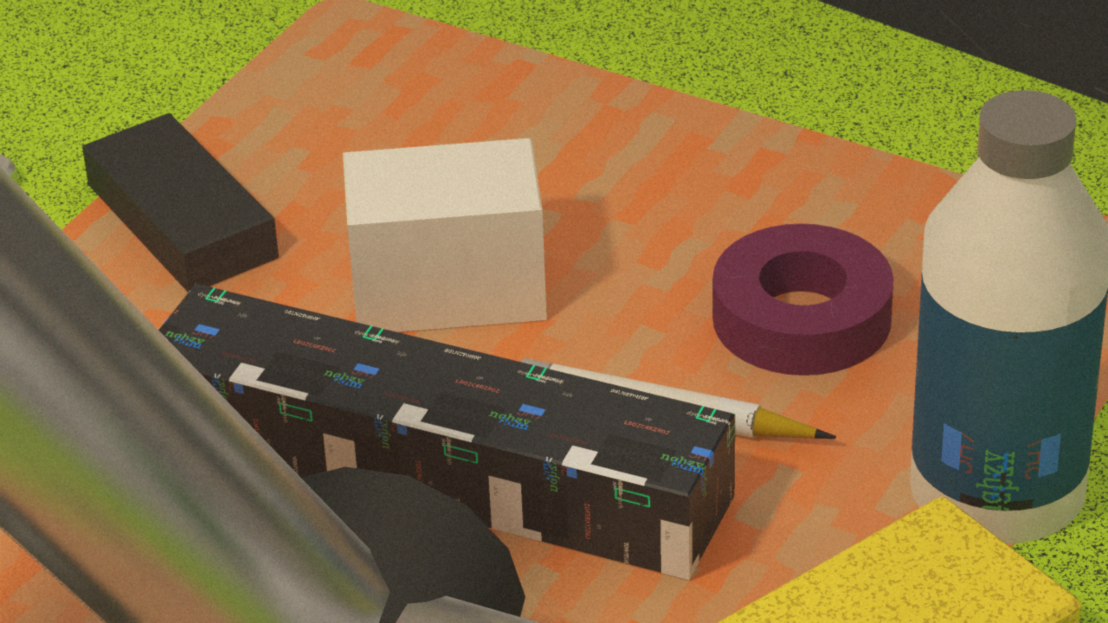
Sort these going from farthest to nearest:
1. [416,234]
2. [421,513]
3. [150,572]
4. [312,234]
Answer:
[312,234] → [416,234] → [421,513] → [150,572]

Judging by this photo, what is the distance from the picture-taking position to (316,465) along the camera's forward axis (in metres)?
1.048

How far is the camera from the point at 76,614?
1007mm

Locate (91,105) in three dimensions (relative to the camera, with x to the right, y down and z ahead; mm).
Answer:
(-190, -85, 1241)

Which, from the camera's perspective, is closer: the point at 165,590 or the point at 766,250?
the point at 165,590

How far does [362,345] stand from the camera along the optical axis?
41.40 inches

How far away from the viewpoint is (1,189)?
77.3cm

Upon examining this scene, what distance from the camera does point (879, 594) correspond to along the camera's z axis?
0.956m

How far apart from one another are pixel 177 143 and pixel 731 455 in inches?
11.17

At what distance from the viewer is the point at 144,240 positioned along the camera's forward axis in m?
1.161

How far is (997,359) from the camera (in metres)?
0.971

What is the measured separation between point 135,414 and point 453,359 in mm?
254

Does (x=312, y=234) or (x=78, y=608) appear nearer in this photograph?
(x=78, y=608)

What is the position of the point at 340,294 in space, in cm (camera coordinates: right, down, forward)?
(-8.0, -0.6, 113.8)

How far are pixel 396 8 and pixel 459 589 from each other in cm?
44.4

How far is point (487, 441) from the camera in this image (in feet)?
3.313

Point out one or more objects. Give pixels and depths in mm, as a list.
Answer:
- block [180,202]: 1151 mm

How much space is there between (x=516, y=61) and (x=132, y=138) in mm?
169
